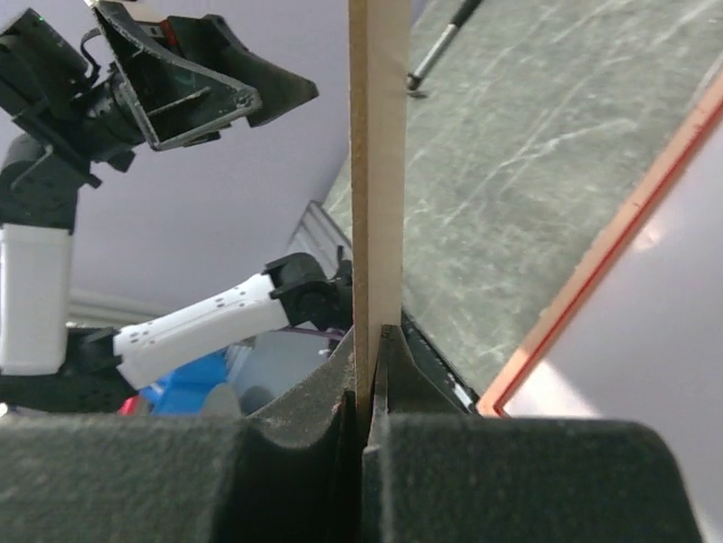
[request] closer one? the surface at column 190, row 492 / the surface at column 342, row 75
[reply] the surface at column 190, row 492
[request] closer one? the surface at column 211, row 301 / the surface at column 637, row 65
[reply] the surface at column 637, row 65
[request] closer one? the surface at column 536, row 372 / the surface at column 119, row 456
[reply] the surface at column 119, row 456
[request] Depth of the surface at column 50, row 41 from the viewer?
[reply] about 38.9 centimetres
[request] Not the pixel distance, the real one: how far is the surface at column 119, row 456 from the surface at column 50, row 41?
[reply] about 46.0 centimetres
